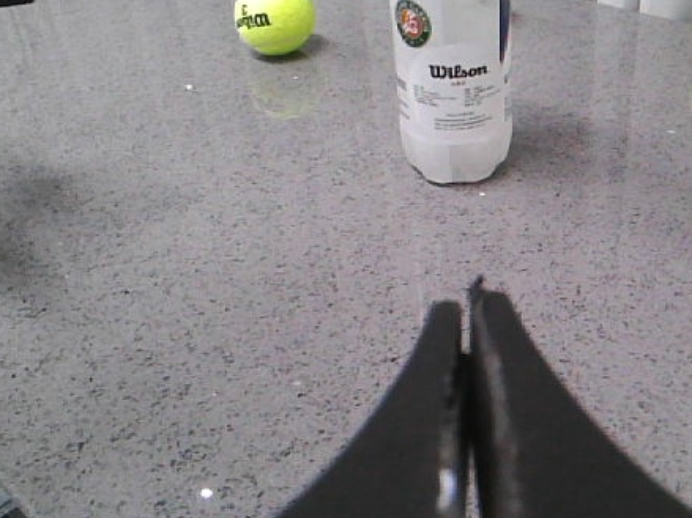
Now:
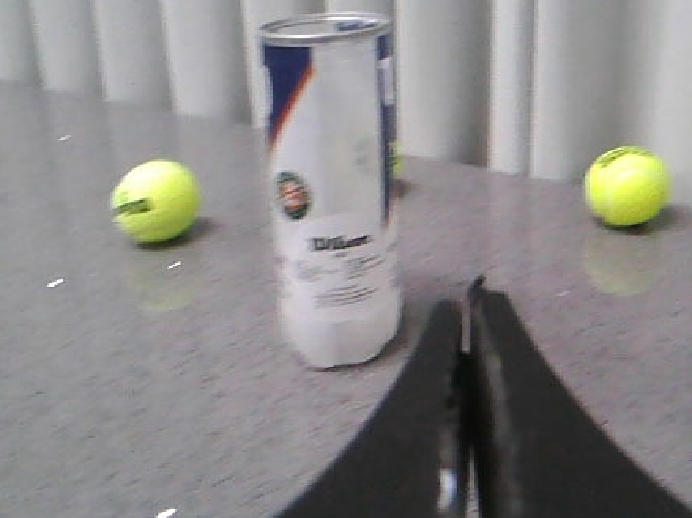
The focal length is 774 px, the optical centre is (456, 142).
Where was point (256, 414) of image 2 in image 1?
[382, 219]
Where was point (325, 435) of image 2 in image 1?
[446, 242]
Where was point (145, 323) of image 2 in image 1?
[274, 130]
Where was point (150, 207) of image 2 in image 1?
[269, 21]
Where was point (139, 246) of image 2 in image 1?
[260, 58]
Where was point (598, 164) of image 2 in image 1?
out of view
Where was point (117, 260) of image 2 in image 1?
[241, 70]
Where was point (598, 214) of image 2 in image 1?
out of view
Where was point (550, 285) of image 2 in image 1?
[660, 123]
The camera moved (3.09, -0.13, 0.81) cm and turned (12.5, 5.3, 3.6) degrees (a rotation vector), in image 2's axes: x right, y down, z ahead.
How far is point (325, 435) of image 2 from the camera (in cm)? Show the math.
In image 1: (446, 242)
Lens distortion: small
Without the rotation = (446, 242) rotated by (-12.5, -5.3, -3.6) degrees = (384, 425)
Disparity in x = 384 - 325 = 59 px
Pixels from centre = 384 - 456 = -72 px
Depth = (focal length * move right - pixels from centre * move ahead) / disparity = (774 * 3.09 - (-72) * 0.81) / 59 = (2391.66 - (-58.32)) / 59 = 2449.98 / 59 = 41.5 cm
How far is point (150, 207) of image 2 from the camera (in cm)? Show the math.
In image 1: (269, 21)
Lens distortion: small
Without the rotation = (269, 21) rotated by (-12.5, -5.3, -3.6) degrees = (191, 204)
Disparity in x = 191 - 150 = 41 px
Pixels from centre = 191 - 456 = -265 px
Depth = (focal length * move right - pixels from centre * move ahead) / disparity = (774 * 3.09 - (-265) * 0.81) / 41 = (2391.66 - (-214.65)) / 41 = 2606.31 / 41 = 63.6 cm
